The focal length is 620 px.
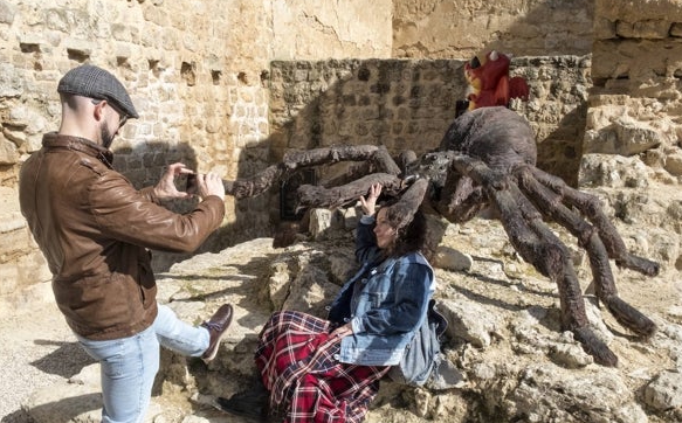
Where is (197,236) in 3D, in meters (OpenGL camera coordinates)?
(-0.51, -0.09, -2.18)

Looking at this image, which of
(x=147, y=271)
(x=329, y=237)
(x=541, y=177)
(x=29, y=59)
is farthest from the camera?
(x=29, y=59)

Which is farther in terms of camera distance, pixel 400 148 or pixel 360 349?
pixel 400 148

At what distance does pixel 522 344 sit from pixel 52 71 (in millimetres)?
4949

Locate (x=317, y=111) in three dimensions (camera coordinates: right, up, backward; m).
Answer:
(-0.35, 1.47, -9.15)

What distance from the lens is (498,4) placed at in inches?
514

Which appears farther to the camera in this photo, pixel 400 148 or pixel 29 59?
pixel 400 148

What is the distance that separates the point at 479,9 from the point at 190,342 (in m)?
12.1

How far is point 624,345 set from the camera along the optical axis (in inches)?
130

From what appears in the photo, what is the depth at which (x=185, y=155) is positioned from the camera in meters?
7.90

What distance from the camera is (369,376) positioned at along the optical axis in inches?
111

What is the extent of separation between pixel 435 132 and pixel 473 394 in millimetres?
5945

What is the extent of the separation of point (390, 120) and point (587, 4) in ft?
20.9

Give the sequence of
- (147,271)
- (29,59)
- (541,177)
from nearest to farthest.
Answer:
1. (147,271)
2. (541,177)
3. (29,59)

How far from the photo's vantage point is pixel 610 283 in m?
3.54

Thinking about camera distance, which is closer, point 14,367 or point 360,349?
point 360,349

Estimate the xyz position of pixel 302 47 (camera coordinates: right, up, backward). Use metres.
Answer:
(-0.65, 2.73, -10.30)

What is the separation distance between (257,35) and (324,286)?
6303 mm

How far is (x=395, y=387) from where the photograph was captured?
3.16m

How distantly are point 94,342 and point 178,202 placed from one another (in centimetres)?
578

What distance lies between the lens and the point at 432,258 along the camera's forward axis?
13.1 feet

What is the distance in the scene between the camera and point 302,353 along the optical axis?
282cm

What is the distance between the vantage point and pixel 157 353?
2418mm
